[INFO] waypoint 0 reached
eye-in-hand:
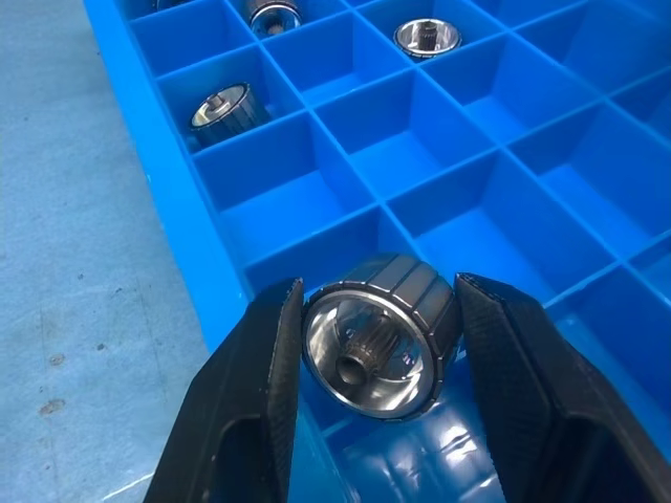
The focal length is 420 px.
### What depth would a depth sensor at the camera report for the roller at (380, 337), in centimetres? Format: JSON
{"result_cm": 9.2}

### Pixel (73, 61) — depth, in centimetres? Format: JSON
{"result_cm": 25.8}

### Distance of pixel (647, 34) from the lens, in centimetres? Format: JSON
{"result_cm": 17.8}

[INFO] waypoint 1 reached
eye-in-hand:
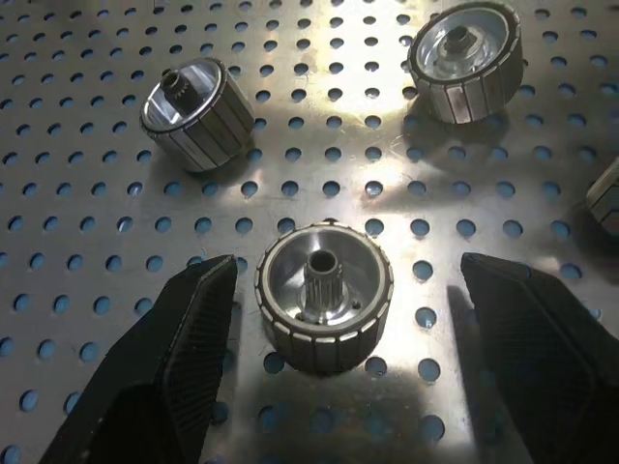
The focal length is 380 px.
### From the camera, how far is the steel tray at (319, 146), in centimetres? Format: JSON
{"result_cm": 14.0}

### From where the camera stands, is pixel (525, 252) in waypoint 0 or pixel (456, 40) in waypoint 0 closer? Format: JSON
{"result": "pixel (525, 252) in waypoint 0"}

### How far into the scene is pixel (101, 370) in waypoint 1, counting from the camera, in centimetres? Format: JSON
{"result_cm": 6.0}

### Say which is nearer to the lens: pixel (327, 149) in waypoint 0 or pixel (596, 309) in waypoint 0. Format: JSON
{"result": "pixel (596, 309) in waypoint 0"}

